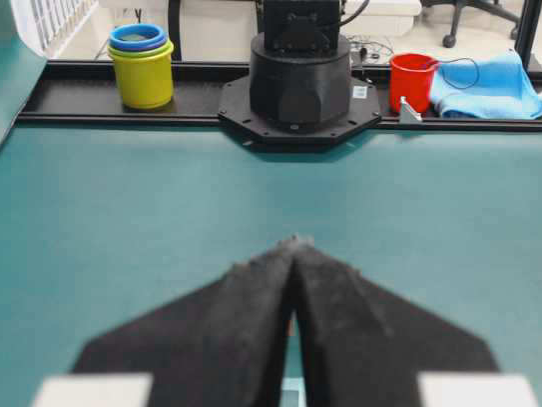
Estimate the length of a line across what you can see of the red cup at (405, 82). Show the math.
Physical size ≈ 5.7 cm
Opposite edges: (391, 81), (431, 85)
Size in the image = sqrt((431 - 391)^2 + (85 - 81)^2) = 40 px
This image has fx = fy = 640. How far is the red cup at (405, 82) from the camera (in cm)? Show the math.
Depth = focal length * physical size / size in the image = 640 * 5.7 / 40 = 91.2 cm
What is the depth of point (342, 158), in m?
0.807
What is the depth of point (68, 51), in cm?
121.1
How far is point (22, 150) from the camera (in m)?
0.798
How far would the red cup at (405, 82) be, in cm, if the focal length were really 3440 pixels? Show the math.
Depth = focal length * physical size / size in the image = 3440 * 5.7 / 40 = 490.2 cm
